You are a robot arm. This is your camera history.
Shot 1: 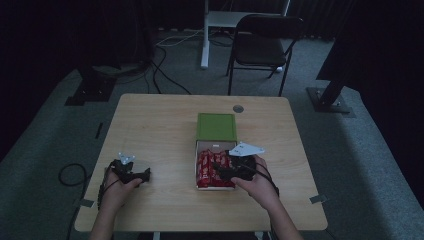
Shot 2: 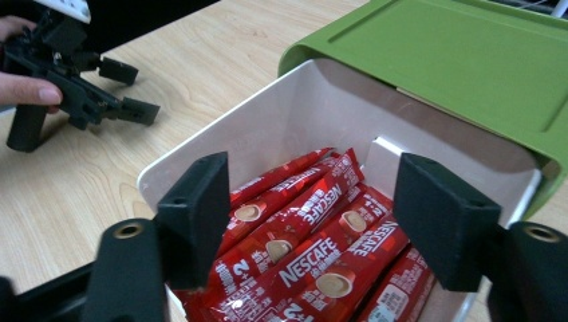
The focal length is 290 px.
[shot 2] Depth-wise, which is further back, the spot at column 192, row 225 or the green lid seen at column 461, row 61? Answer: the green lid seen at column 461, row 61
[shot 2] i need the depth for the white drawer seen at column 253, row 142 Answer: 18.5 centimeters
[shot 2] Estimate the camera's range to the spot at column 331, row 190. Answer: 18.4 centimeters
